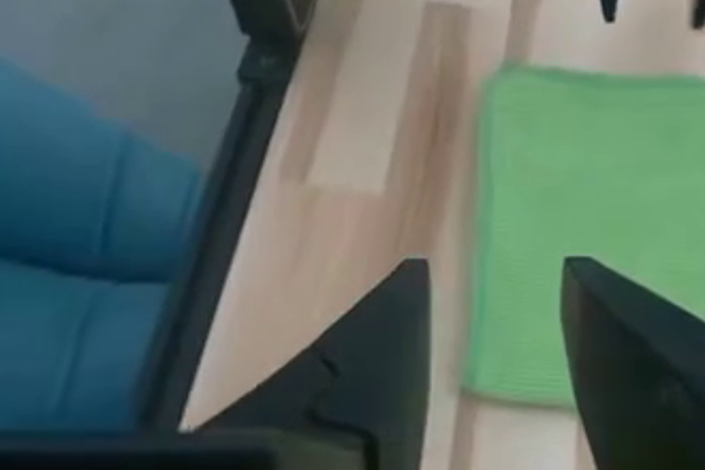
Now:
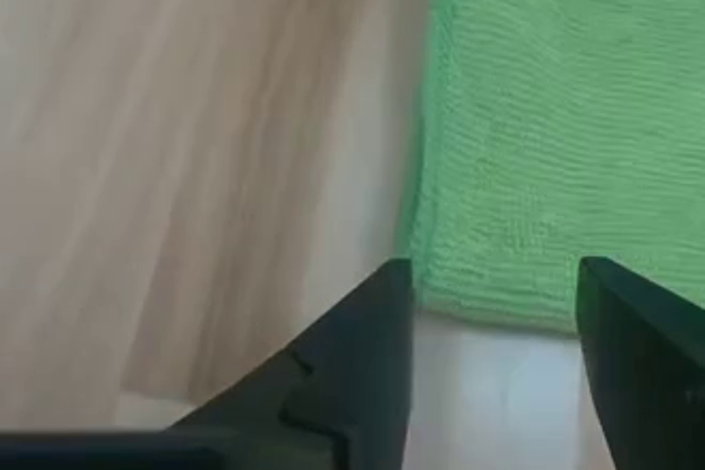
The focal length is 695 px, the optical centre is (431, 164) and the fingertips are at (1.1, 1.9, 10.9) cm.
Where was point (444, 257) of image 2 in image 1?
[486, 367]
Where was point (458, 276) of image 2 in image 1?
[495, 378]
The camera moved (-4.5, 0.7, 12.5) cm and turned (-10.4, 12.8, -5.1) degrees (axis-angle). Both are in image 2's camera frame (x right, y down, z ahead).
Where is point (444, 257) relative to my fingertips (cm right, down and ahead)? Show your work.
Same point in image 1: (486, 367)
Lens distortion: small
Without the rotation = (486, 367) rotated by (10.4, -12.8, 5.1) degrees = (318, 234)
Disparity in x = 318 − 444 = -126 px
Pixels from centre = 318 − 431 = -113 px
Depth = (focal length × move right − pixels from centre × move ahead) / disparity = (695 × (-4.5) − (-113) × 12.5) / (-126) = (-3127.5 − (-1412.5)) / (-126) = -1715 / (-126) = 13.6 cm
Right of the camera = (x − centre x) × depth / focal length = (444 − 431) × 13.6 / 695 = 0.3 cm
Down from the camera = (y − centre y) × depth / focal length = (257 − 164) × 13.6 / 695 = 1.8 cm
Offset = (right, down, depth) − fingertips = (0.3, 1.8, 13.6) − (1.1, 1.9, 10.9) = (-0.8, -0.1, 2.7) cm
If I closed now, would that point be between the fingertips? no
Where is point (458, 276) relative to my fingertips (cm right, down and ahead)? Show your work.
Same point in image 1: (495, 378)
Lens distortion: small
Without the rotation = (495, 378) rotated by (10.4, -12.8, 5.1) degrees = (326, 244)
Disparity in x = 326 − 458 = -132 px
Pixels from centre = 326 − 431 = -105 px
Depth = (focal length × move right − pixels from centre × move ahead) / disparity = (695 × (-4.5) − (-105) × 12.5) / (-132) = (-3127.5 − (-1312.5)) / (-132) = -1815 / (-132) = 13.8 cm
Right of the camera = (x − centre x) × depth / focal length = (458 − 431) × 13.8 / 695 = 0.5 cm
Down from the camera = (y − centre y) × depth / focal length = (276 − 164) × 13.8 / 695 = 2.2 cm
Offset = (right, down, depth) − fingertips = (0.5, 2.2, 13.8) − (1.1, 1.9, 10.9) = (-0.6, 0.3, 2.9) cm
If I closed now, would that point be between the fingertips? no
